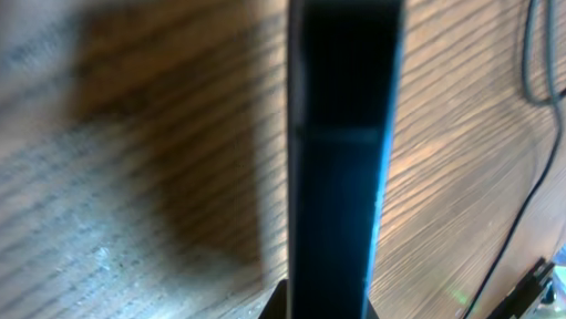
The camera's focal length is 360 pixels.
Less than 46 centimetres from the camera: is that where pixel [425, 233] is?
yes
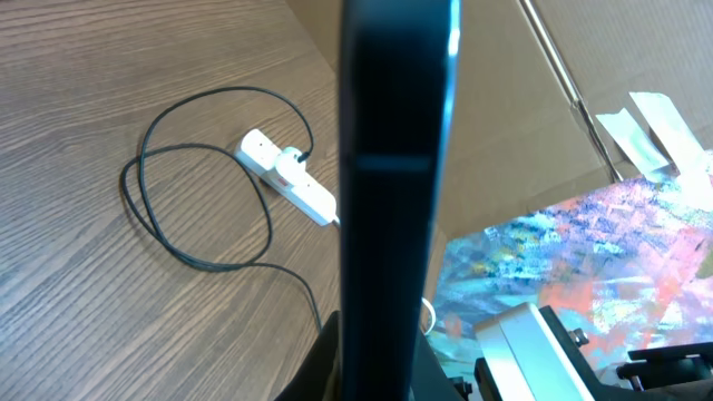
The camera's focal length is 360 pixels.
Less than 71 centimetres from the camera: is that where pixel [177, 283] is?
yes
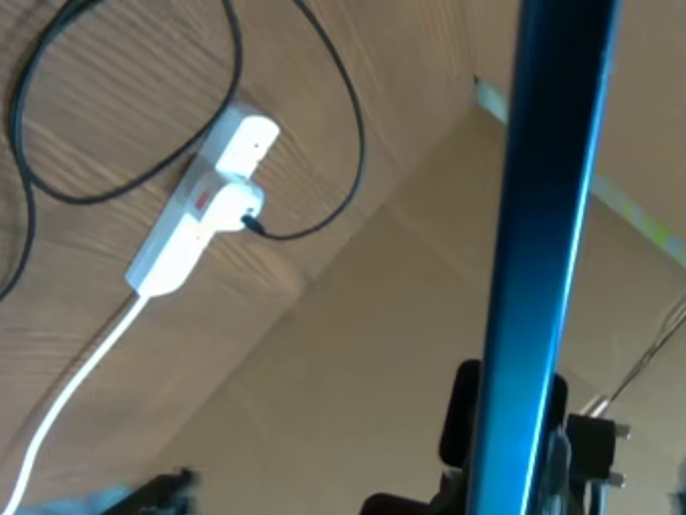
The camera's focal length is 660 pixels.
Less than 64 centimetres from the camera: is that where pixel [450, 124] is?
no
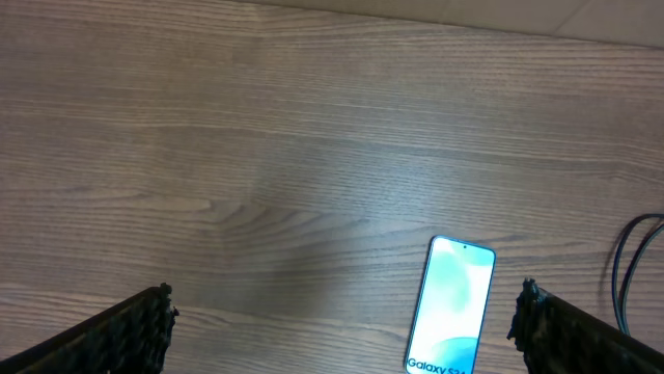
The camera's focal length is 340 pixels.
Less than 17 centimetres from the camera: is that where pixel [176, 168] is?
no
